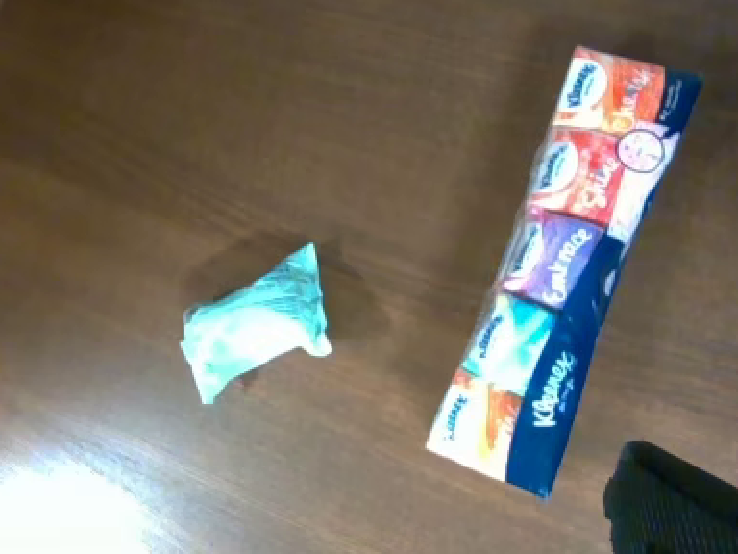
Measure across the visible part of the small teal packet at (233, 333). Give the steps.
Physical size: about 10.8 cm
Edge pixels: (185, 354), (322, 297)
Apparent size = sqrt((322 - 185)^2 + (354 - 297)^2) = 148 px
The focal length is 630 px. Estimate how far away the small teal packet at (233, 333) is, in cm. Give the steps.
Depth = focal length * physical size / apparent size = 630 * 10.8 / 148 = 46.0 cm
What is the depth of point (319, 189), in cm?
48.0
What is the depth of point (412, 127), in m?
0.467
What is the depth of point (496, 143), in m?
0.447
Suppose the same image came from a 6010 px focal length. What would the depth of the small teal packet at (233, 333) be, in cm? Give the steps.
Depth = focal length * physical size / apparent size = 6010 * 10.8 / 148 = 438.6 cm
